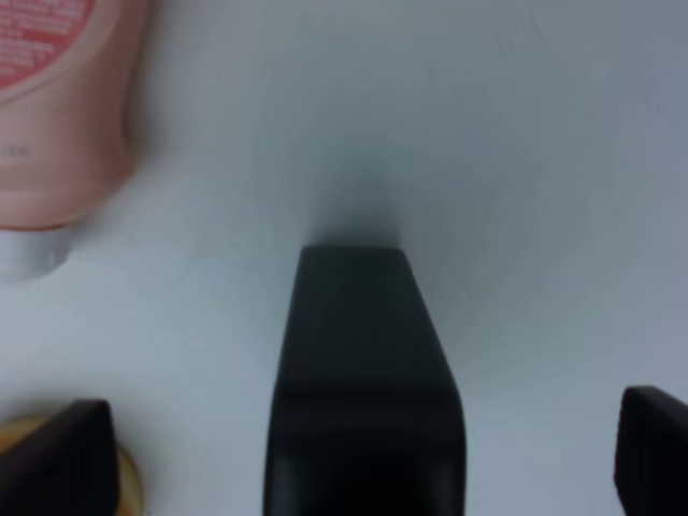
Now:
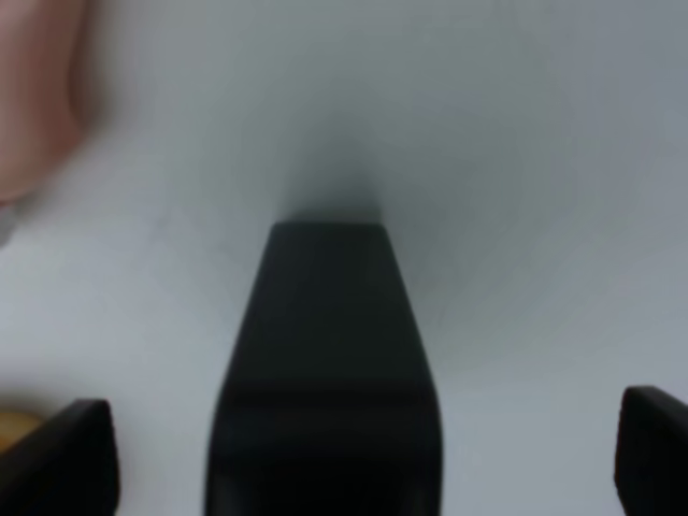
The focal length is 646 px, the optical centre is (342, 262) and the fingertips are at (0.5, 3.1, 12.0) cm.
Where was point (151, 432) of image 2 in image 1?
[184, 441]
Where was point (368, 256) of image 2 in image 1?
[389, 276]
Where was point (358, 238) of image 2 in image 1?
[379, 260]
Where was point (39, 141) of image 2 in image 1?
[100, 170]
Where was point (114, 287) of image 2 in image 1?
[156, 305]
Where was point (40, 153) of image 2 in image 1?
[97, 180]
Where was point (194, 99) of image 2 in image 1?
[233, 135]
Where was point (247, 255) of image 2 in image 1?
[279, 277]
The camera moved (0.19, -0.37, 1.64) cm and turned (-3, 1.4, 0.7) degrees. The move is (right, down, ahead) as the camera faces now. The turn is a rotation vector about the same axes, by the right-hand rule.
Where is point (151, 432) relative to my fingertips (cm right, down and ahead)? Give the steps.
Match in image 1: (184, 441)
Lens distortion: small
Corrected for the turn = (184, 441) rotated by (3, -1.4, -0.7) degrees = (171, 408)
Disparity in y = 408 - 432 = -24 px
Pixels from centre = 408 - 262 = 146 px
Depth = (focal length * move down - pixels from centre * move ahead) / disparity = (646 * (-0.37) - 146 * 1.64) / (-24) = (-239.02 - 239.44) / (-24) = -478.46 / (-24) = 19.9 cm
Right of the camera = (x - centre x) * depth / focal length = (151 - 342) * 19.9 / 646 = -5.9 cm
Down from the camera = (y - centre y) * depth / focal length = (432 - 262) * 19.9 / 646 = 5.2 cm
Offset = (right, down, depth) - fingertips = (-5.9, 5.2, 19.9) - (0.5, 3.1, 12.0) = (-6.4, 2.1, 7.9) cm
If I closed now, would that point be between the fingertips? no
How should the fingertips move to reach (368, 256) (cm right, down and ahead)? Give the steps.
Match in image 1: (389, 276)
Lens distortion: small
Corrected for the turn = (389, 276) rotated by (3, -1.4, -0.7) degrees = (373, 242)
Disparity in y = 242 - 256 = -14 px
Pixels from centre = 242 - 262 = -20 px
Depth = (focal length * move down - pixels from centre * move ahead) / disparity = (646 * (-0.37) - (-20) * 1.64) / (-14) = (-239.02 - (-32.8)) / (-14) = -206.22 / (-14) = 14.7 cm
Right of the camera = (x - centre x) * depth / focal length = (368 - 342) * 14.7 / 646 = 0.6 cm
Down from the camera = (y - centre y) * depth / focal length = (256 - 262) * 14.7 / 646 = -0.1 cm
Offset = (right, down, depth) - fingertips = (0.6, -0.1, 14.7) - (0.5, 3.1, 12.0) = (0.1, -3.2, 2.7) cm
If I closed now, would that point be between the fingertips? no
